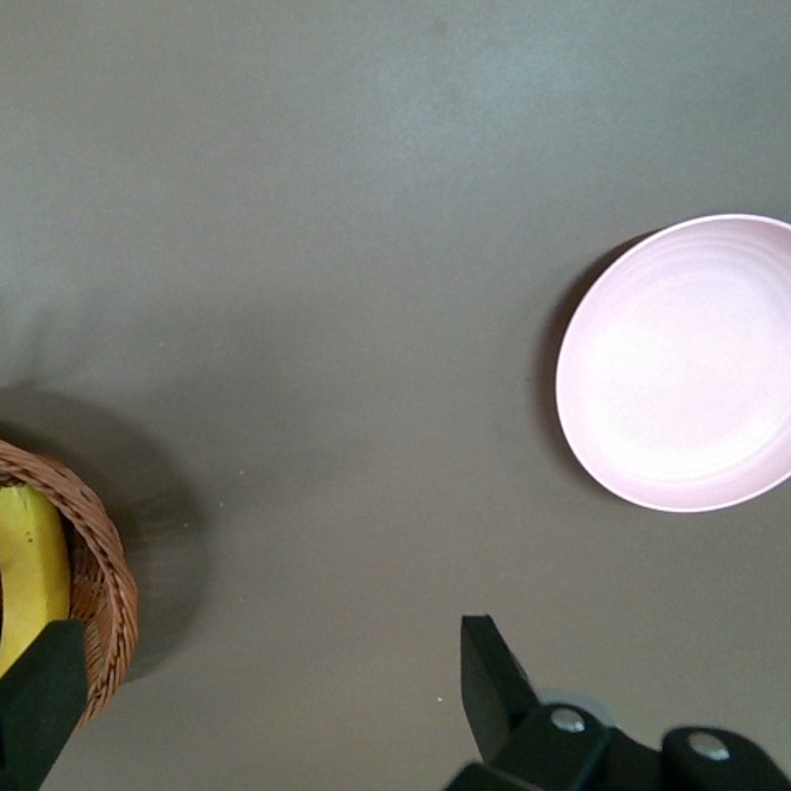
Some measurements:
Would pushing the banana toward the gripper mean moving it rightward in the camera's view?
Yes.

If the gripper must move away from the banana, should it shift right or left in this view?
Right.

